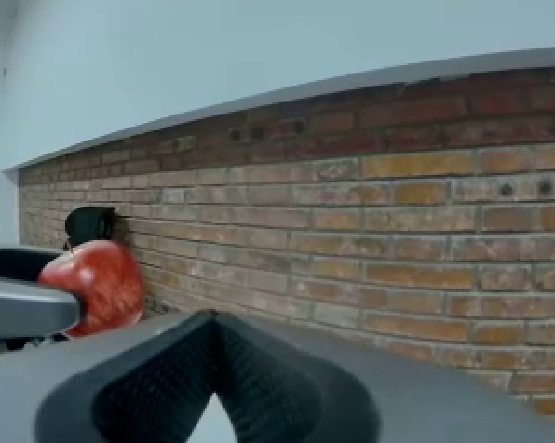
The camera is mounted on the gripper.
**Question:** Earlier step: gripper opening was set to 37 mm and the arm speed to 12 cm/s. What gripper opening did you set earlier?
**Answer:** 37 mm.

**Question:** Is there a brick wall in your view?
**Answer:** Yes, there is a brick wall in view.

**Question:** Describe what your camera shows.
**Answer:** A red apple sits at the left near a dark object, with a brick wall below a pale upper surface behind it and dark gripper fingers at the bottom.

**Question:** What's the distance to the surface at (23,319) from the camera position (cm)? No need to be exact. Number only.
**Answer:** 12

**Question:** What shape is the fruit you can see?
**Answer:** The fruit is roughly round.

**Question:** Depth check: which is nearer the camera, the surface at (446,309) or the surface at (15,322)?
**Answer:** surface at (15,322)

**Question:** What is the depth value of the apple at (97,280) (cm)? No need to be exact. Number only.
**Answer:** 16

